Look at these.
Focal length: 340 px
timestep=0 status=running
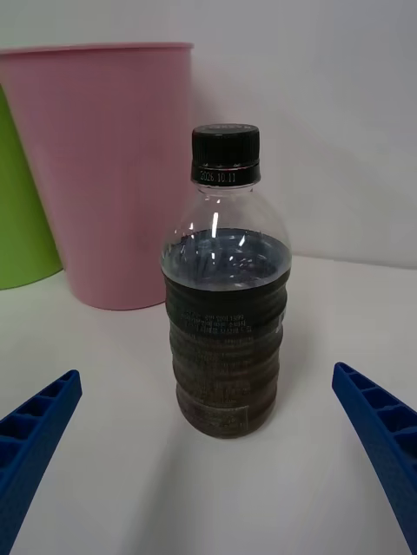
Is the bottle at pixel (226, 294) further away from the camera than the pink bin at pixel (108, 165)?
No.
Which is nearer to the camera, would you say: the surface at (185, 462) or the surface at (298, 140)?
The surface at (185, 462) is the nearer one.
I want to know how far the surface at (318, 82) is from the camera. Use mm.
329 millimeters.
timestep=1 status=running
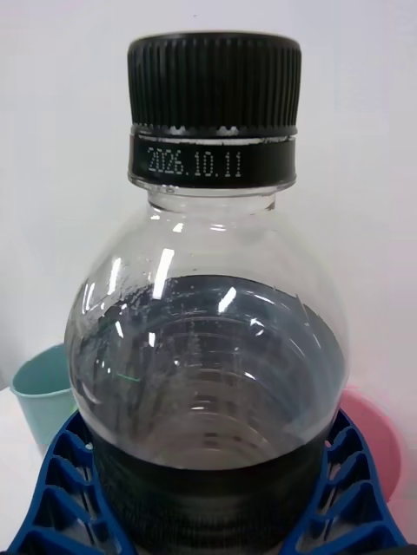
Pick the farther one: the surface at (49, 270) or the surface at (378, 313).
The surface at (49, 270) sits farther back.
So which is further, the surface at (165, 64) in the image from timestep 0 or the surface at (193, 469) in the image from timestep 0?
The surface at (165, 64) in the image from timestep 0, I'd say.
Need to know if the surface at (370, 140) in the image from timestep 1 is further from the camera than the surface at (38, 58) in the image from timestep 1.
No.
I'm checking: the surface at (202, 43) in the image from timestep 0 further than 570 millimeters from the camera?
No.
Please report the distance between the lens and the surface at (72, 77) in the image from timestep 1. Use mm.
The camera is 441 millimeters from the surface at (72, 77) in the image from timestep 1.
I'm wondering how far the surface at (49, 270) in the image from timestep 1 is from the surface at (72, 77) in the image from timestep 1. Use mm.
Roughly 346 millimeters.
